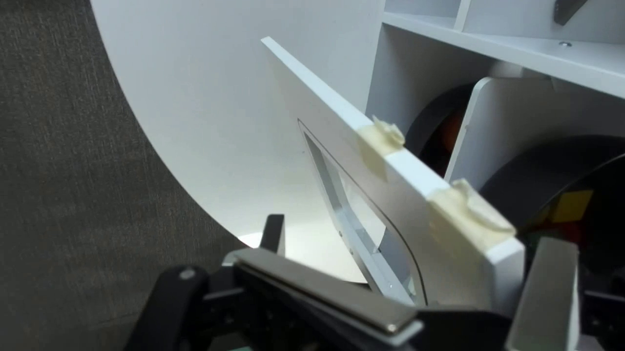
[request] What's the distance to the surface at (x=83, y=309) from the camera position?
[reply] roughly 1414 mm
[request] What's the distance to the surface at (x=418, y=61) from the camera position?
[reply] roughly 364 mm
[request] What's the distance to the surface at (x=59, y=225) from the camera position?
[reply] roughly 1204 mm
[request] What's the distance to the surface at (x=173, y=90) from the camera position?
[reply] roughly 378 mm
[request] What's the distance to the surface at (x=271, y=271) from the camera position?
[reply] roughly 100 mm
